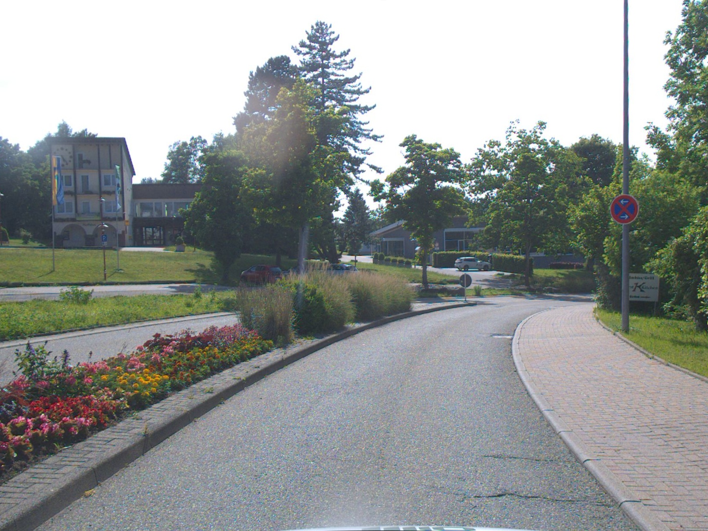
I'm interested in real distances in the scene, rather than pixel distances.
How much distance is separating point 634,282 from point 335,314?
9903 mm

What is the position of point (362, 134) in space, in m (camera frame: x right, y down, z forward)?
(0.90, -12.74, 72.67)

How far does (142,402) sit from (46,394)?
2.85 ft

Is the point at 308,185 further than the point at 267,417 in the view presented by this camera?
Yes

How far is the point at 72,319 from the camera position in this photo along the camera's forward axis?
16.8 metres

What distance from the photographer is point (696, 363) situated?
973 cm

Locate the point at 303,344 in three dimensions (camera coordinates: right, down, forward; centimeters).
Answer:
(-91, 136, 1298)

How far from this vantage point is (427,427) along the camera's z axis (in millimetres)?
6837

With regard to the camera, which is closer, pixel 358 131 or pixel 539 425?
pixel 539 425

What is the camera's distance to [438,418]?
7151 millimetres

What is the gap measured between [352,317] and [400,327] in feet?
4.22

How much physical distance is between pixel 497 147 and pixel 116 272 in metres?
40.1

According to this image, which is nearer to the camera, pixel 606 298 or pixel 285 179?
pixel 606 298

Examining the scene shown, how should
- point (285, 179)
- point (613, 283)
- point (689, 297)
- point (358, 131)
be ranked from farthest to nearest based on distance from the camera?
point (358, 131) > point (285, 179) > point (613, 283) > point (689, 297)

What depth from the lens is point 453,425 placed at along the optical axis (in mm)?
6999

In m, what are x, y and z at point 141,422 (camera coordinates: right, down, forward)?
(-1.91, 1.35, 6.52)

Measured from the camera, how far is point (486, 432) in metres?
6.61

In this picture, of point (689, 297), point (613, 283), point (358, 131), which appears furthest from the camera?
point (358, 131)

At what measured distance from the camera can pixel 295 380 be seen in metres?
9.77

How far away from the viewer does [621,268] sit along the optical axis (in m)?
22.3

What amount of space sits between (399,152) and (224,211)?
14.1 metres

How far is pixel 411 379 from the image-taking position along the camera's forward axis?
9.84m

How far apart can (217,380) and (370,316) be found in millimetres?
10503
